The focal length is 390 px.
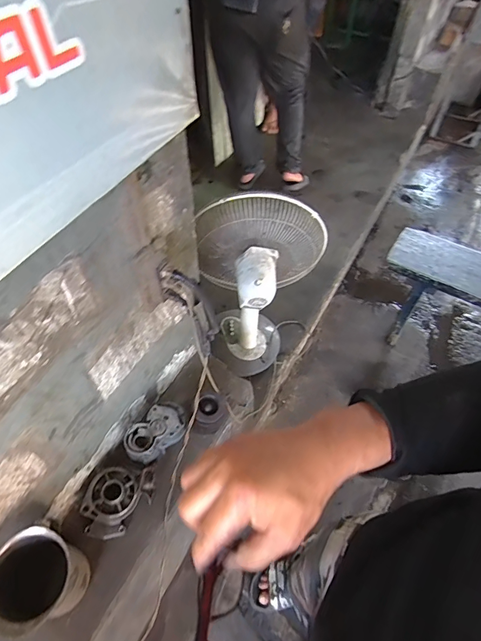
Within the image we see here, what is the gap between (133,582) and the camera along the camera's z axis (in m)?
0.799

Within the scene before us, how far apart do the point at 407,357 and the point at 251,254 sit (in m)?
1.040

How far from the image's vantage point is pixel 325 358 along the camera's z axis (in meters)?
1.720

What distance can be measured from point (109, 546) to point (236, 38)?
1734 millimetres

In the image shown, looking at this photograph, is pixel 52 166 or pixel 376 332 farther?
pixel 376 332

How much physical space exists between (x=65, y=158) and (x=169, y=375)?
26.06 inches

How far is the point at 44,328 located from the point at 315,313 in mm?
1247

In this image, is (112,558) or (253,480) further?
(112,558)

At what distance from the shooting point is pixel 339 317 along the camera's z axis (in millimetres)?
1868

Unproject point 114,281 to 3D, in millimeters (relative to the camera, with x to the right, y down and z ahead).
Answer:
(-212, -65, 656)

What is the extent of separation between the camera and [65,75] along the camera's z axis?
0.388m

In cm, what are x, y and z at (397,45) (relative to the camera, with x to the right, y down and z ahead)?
(90.8, -159.2, 224.7)

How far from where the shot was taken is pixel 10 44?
1.096 ft

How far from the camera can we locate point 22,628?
0.559 metres

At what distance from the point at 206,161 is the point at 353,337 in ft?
4.257

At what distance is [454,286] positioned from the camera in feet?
4.562

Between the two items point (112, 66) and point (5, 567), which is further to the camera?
point (5, 567)

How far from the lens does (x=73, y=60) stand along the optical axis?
39.1 cm

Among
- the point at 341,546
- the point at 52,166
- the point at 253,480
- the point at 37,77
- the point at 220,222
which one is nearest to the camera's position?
the point at 253,480

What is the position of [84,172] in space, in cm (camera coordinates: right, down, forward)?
(-18.2, -17.3, 45.3)

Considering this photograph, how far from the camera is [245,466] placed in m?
0.299

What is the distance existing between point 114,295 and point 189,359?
43.5cm

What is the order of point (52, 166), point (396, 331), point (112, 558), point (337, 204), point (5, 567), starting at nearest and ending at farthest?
point (52, 166)
point (5, 567)
point (112, 558)
point (396, 331)
point (337, 204)
